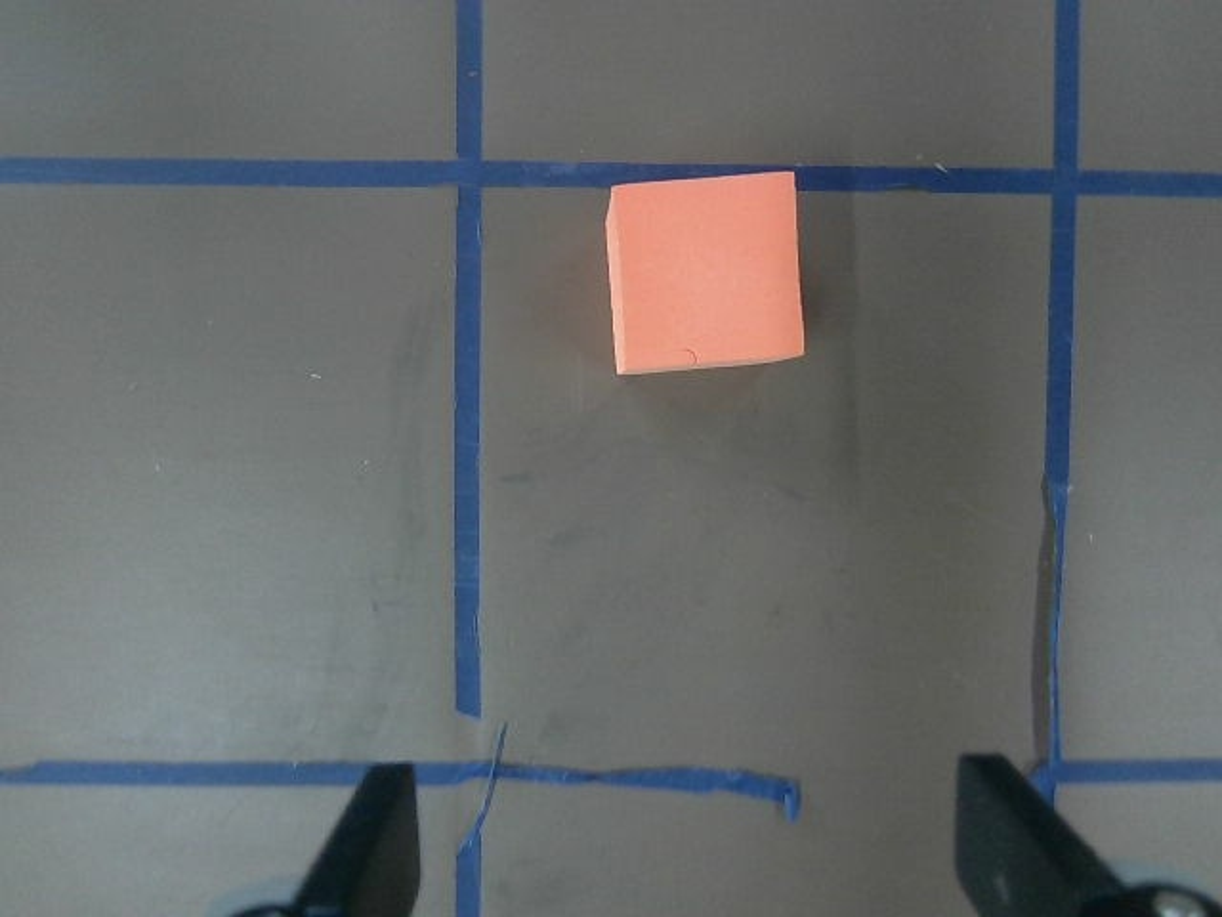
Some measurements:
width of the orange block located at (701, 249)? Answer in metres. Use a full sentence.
Side to side, the width of the orange block located at (701, 249) is about 0.060 m.

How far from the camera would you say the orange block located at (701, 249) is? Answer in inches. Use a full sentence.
The orange block located at (701, 249) sits 11.4 in from the camera.

